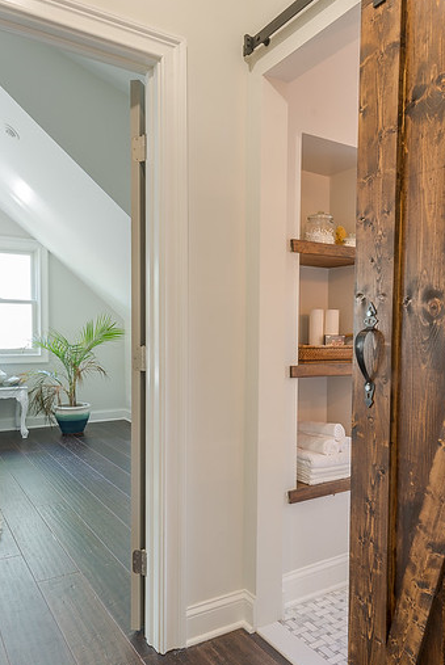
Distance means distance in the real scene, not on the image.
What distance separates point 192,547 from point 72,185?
320 cm

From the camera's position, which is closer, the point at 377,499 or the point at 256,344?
the point at 377,499

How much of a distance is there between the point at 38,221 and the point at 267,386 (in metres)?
4.38

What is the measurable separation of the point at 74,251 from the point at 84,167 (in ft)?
6.45

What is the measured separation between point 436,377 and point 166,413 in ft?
3.14

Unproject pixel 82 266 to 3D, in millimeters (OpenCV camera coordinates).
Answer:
(-1531, -698, 5929)

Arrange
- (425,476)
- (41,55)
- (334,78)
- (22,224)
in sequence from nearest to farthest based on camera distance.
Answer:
1. (425,476)
2. (334,78)
3. (41,55)
4. (22,224)

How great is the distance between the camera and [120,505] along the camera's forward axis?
3326mm

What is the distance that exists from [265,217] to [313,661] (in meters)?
1.59

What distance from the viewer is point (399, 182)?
1.30 meters

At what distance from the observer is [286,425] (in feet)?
6.93

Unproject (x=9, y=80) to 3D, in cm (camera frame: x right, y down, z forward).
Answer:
(-134, -159, 354)

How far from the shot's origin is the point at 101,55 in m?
1.82

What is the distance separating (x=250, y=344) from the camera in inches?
78.6

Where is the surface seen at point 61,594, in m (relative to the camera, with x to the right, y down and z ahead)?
(-0.69, 1.13, 2.22)

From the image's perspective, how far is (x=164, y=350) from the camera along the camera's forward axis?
5.98 ft

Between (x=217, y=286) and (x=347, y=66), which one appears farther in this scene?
(x=347, y=66)

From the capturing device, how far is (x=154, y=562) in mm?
1832

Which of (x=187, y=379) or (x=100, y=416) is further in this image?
(x=100, y=416)

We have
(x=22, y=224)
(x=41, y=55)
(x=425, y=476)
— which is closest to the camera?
(x=425, y=476)

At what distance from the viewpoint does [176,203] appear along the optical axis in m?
1.83

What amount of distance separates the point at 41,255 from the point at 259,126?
194 inches

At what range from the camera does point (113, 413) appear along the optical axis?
6498 millimetres
